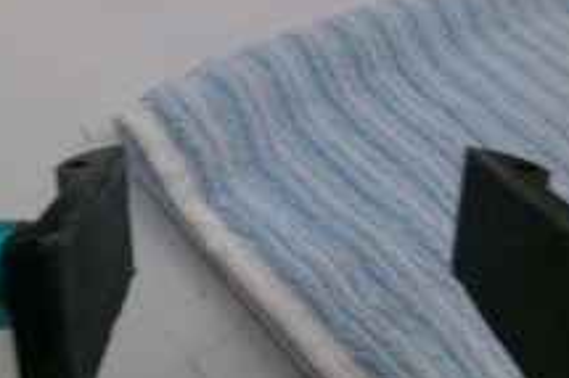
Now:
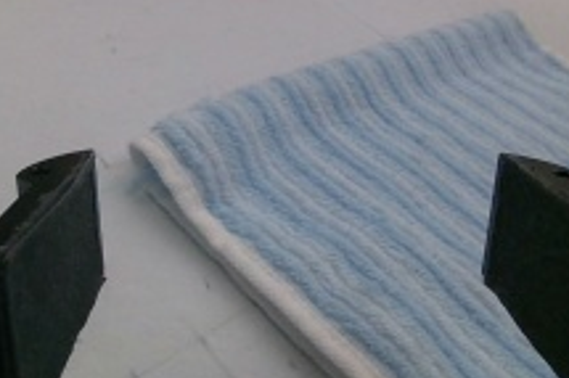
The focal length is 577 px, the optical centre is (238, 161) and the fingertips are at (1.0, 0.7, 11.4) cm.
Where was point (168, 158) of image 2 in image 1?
[160, 139]
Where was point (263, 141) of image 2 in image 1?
[272, 114]
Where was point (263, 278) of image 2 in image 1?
[267, 293]
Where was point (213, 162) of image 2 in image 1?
[213, 144]
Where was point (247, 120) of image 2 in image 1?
[255, 88]
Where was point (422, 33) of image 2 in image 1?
out of view
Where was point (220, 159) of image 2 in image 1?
[222, 140]
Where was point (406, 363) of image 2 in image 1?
out of view
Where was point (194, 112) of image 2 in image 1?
[193, 79]
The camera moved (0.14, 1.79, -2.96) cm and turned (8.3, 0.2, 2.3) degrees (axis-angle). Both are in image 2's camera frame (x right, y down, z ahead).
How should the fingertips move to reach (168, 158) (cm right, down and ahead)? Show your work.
In image 1: (160, 139)
Lens distortion: small
Without the rotation = (160, 139) rotated by (-8.3, -0.2, -2.3) degrees = (158, 226)
Shift in y = 226 - 158 = 68 px
Pixels from centre = 226 - 161 = 65 px
Depth = (focal length · move down - pixels from centre · move ahead) / shift = (577 · 1.79 - 65 · (-2.96)) / 68 = (1032.83 - (-192.4)) / 68 = 1225.23 / 68 = 18.0 cm
Right of the camera = (x - centre x) · depth / focal length = (168 - 238) · 18.0 / 577 = -2.2 cm
Down from the camera = (y - centre y) · depth / focal length = (158 - 161) · 18.0 / 577 = -0.1 cm
From the fingertips = (right, down, depth) - fingertips = (-2.2, -0.1, 18.0) - (1.0, 0.7, 11.4) = (-3.2, -0.8, 6.6) cm
Between the fingers? no
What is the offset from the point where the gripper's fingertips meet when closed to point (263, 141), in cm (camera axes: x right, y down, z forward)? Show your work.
In image 1: (272, 114)
Lens distortion: small
Without the rotation = (272, 114) rotated by (-8.3, -0.2, -2.3) degrees = (270, 196)
Shift in y = 196 - 141 = 55 px
Pixels from centre = 196 - 161 = 35 px
Depth = (focal length · move down - pixels from centre · move ahead) / shift = (577 · 1.79 - 35 · (-2.96)) / 55 = (1032.83 - (-103.6)) / 55 = 1136.43 / 55 = 20.7 cm
Right of the camera = (x - centre x) · depth / focal length = (263 - 238) · 20.7 / 577 = 0.9 cm
Down from the camera = (y - centre y) · depth / focal length = (141 - 161) · 20.7 / 577 = -0.7 cm
From the fingertips = (right, down, depth) - fingertips = (0.9, -0.7, 20.7) - (1.0, 0.7, 11.4) = (-0.1, -1.4, 9.3) cm
Between the fingers? no
